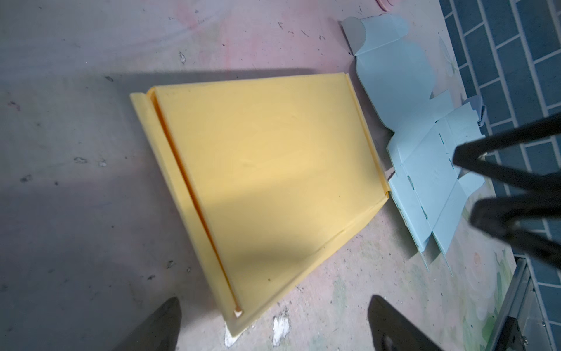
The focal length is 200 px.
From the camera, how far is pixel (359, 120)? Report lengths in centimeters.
approx. 16.7 cm
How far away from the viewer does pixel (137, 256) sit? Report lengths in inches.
approx. 4.4 in
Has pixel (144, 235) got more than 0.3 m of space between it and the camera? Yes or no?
no
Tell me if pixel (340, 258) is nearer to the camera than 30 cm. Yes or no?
yes
